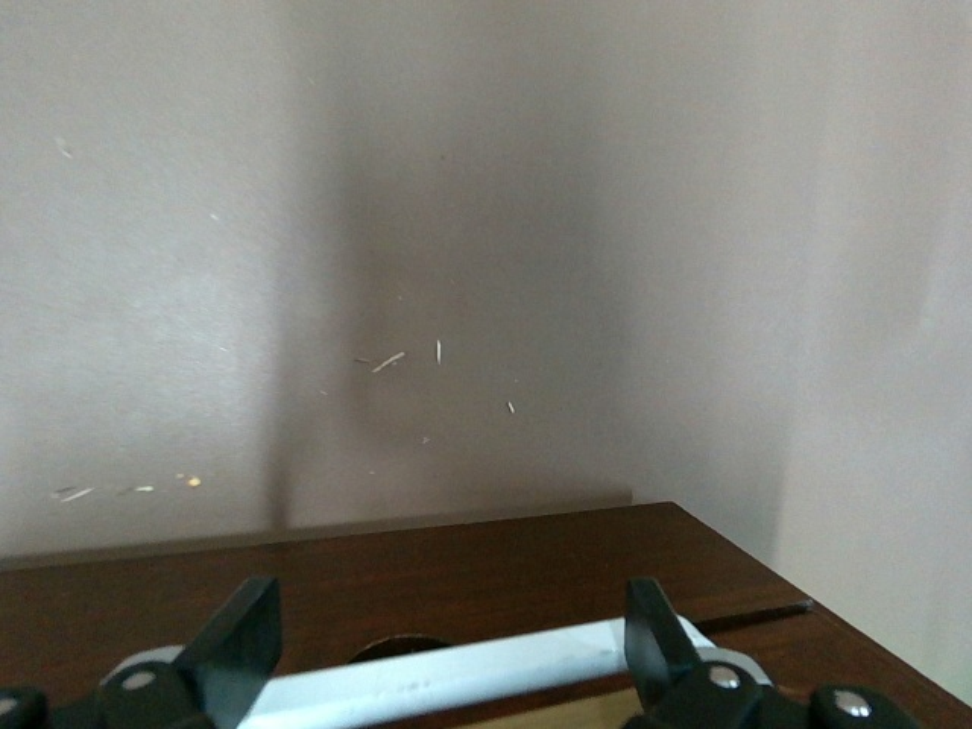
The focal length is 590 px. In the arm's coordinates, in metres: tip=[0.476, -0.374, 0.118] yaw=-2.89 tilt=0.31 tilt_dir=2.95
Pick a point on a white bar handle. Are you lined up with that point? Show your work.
White bar handle: at (442, 678)
Where the gripper would land: (396, 446)
Error right in the picture ≈ -0.008 m (measured parallel to the ground, though from here the point appears right of the landing spot)
Error up in the picture ≈ -0.006 m
Picture right, in the arm's axes = (cos(yaw), sin(yaw)) = (cos(-2.89), sin(-2.89)) = (-0.969, -0.249)
Picture up, in the arm's axes = (-sin(yaw), cos(yaw)) = (0.249, -0.969)
Move = error right * picture right + error up * picture up = -0.008 * (-0.969, -0.249) + (-0.006) * (0.249, -0.969) = (0.006, 0.008) m
Goal = tip + move = (0.476, -0.374) + (0.006, 0.008) = (0.482, -0.366) m
Length of the move = sqrt(0.006^2 + 0.008^2) = 0.010 m
Lined up (within 0.02 m)? 0.010 < 0.02, so yes
